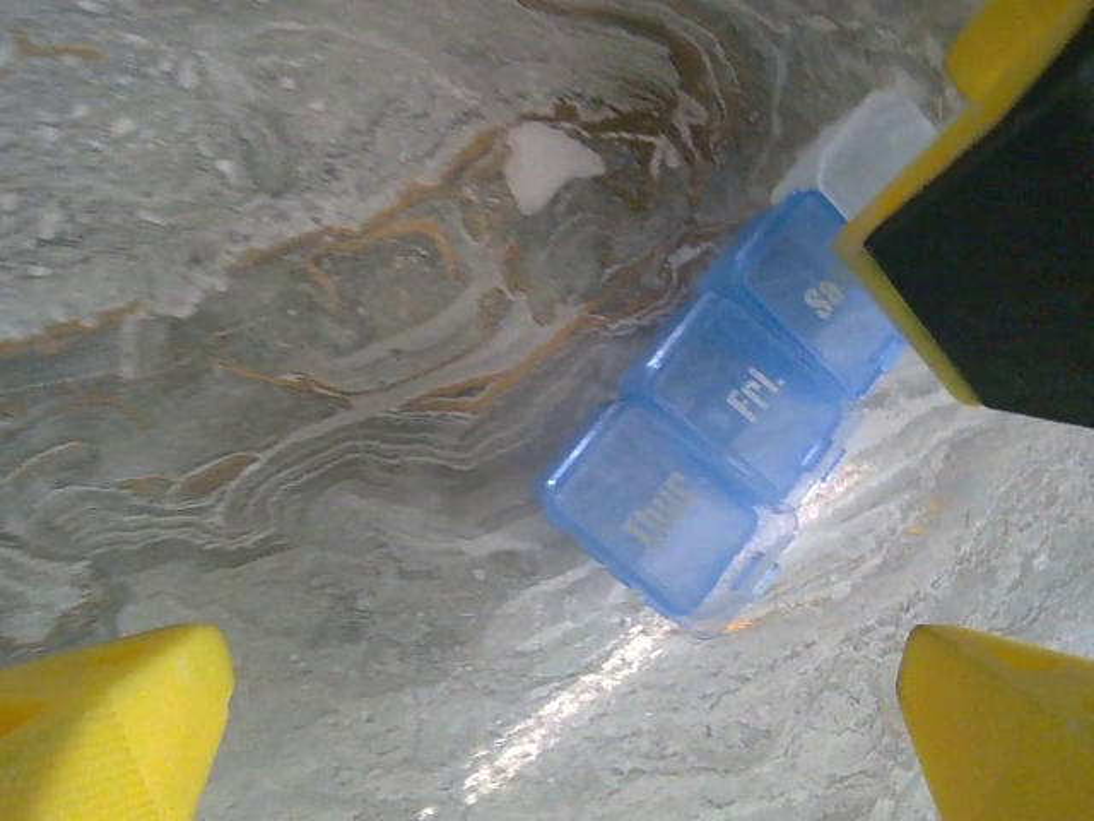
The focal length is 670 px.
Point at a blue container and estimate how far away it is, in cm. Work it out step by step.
Pixel: (780, 272)
Edge pixels: (745, 229), (898, 352)
Span in the image = sqrt((898 - 745)^2 + (352 - 229)^2) = 196 px
Actual span ≈ 4.1 cm
Depth = focal length * actual span / span in the image = 670 * 4.1 / 196 = 14.0 cm
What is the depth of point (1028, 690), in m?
0.07
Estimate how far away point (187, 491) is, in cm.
13.2
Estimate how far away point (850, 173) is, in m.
0.14
